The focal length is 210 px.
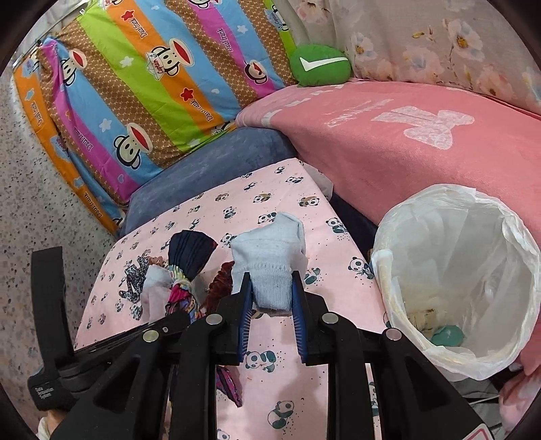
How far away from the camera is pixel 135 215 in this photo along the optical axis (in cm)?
66.7

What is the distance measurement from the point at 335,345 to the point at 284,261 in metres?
0.055

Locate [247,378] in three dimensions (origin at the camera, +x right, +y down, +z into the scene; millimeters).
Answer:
(-25, 157, 177)

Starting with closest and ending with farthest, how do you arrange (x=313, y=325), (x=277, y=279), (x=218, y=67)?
1. (x=313, y=325)
2. (x=277, y=279)
3. (x=218, y=67)

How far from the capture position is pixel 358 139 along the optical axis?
397 mm

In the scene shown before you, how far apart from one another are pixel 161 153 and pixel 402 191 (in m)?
1.002

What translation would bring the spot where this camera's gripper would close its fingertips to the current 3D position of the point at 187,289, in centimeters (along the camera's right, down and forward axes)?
(-9.2, 3.0, 7.7)

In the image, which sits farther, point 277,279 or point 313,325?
point 277,279

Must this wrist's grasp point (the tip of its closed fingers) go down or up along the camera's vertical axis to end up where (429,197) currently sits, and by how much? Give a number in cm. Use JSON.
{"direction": "up", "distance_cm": 8.0}

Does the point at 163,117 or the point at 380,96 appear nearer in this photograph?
the point at 380,96

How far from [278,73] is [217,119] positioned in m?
0.450

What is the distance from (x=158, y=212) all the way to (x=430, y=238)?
75.3cm

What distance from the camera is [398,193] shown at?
0.367 metres

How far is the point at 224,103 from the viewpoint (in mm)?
916

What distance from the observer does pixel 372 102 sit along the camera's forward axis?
0.514 meters

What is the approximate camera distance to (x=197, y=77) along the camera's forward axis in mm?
763

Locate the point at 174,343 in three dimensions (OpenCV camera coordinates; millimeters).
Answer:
(-37, 43, 64)

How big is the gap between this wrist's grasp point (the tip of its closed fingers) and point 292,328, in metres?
0.105

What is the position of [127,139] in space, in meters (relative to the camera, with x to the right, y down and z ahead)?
(-0.674, -0.410, 0.746)

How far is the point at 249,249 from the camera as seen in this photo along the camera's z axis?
0.409 ft

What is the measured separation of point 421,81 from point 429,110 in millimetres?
490

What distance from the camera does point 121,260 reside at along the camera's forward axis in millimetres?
463

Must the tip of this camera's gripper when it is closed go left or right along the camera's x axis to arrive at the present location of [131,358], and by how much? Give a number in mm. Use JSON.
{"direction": "left", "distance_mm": 49}

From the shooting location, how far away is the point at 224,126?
99.6 centimetres

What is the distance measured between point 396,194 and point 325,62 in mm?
988

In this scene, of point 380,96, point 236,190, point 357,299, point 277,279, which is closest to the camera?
point 277,279

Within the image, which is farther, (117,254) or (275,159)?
(275,159)
